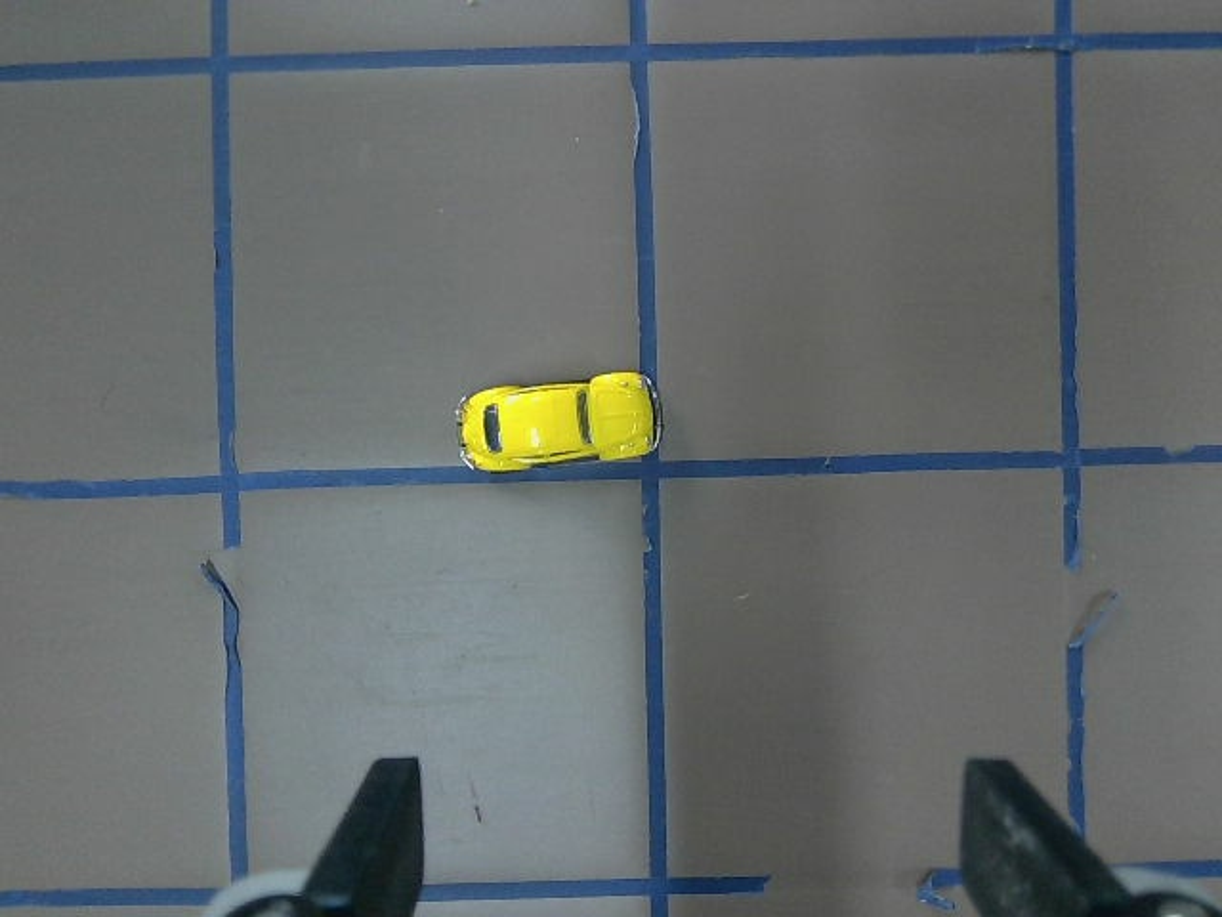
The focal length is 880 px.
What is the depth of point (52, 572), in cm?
50.5
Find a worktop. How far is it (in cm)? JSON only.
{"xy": [860, 251], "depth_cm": 50.6}
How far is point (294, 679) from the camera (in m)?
0.51
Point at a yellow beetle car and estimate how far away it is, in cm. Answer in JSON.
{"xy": [560, 425], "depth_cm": 46.8}
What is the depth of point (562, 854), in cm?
50.8
